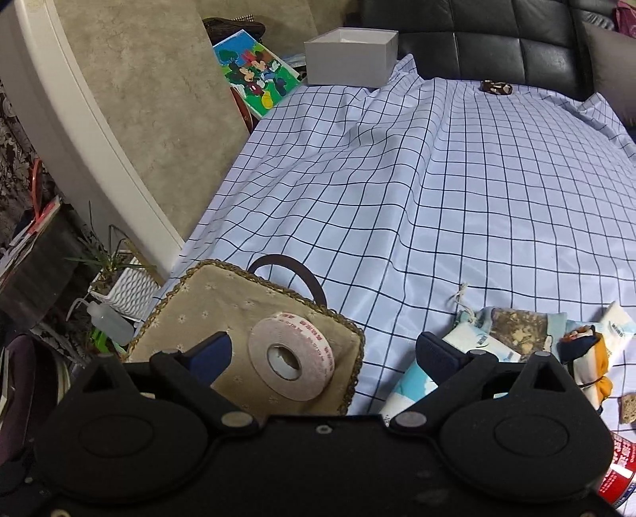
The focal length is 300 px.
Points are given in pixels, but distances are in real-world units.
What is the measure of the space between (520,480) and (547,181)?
0.499 meters

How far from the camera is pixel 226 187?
0.605 meters

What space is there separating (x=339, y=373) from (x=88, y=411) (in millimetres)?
217

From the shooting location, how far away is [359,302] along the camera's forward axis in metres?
0.323

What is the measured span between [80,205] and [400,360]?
73.9 centimetres

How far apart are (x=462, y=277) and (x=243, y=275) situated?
0.811 feet

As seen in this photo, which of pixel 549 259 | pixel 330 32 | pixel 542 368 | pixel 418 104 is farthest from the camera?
pixel 330 32

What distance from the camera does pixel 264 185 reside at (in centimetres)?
52.2

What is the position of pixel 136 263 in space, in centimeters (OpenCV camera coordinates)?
(-40.5, 0.0, 55.2)

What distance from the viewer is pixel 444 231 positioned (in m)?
0.371

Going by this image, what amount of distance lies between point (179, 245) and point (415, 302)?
0.450 metres

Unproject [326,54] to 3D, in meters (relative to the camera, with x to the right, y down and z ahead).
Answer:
(0.007, -0.484, 0.564)

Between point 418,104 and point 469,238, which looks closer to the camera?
point 469,238

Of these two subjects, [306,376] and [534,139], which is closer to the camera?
[306,376]

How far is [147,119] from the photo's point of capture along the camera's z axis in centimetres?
42.9

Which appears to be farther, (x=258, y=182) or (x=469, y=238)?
(x=258, y=182)

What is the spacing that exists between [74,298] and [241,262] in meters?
0.843

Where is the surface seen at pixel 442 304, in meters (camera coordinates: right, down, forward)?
(0.136, 0.047, 0.322)

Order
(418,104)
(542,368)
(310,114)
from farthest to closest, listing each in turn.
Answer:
(310,114) > (418,104) > (542,368)

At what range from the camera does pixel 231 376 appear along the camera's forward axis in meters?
0.298

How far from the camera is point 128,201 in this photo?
1.394 ft

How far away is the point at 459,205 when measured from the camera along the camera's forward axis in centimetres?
38.6

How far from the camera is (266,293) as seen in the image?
0.270 m
